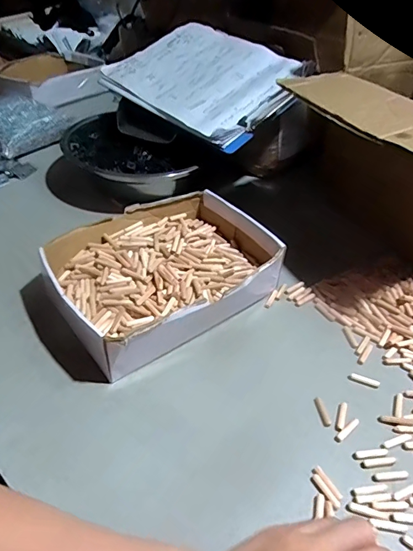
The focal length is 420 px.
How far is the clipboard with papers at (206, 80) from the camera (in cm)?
68.0
